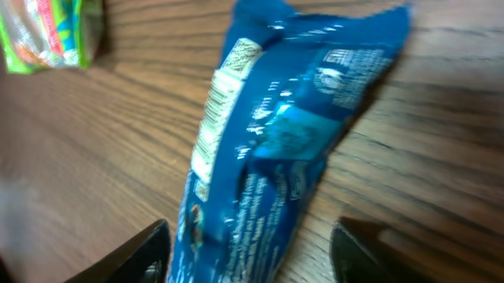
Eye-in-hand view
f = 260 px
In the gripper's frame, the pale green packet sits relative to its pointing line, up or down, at 69mm up.
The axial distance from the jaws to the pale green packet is 105mm.
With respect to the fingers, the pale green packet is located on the left.
